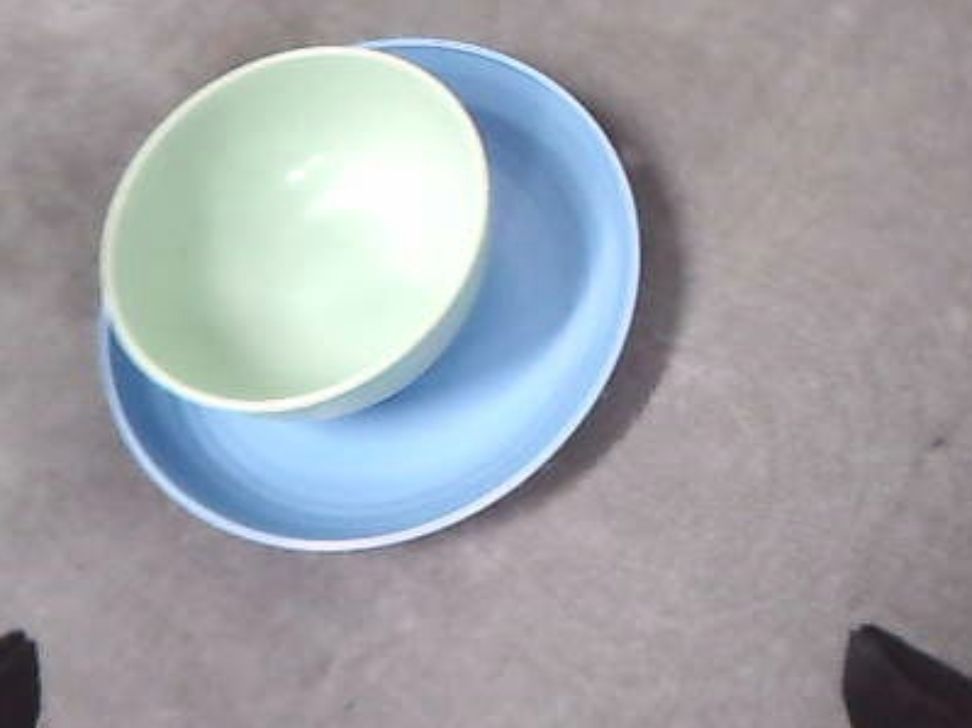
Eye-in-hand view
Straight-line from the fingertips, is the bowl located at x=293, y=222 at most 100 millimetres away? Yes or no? No.
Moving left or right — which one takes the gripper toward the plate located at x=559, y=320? Right.
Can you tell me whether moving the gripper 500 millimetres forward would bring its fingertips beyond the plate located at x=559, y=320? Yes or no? Yes.
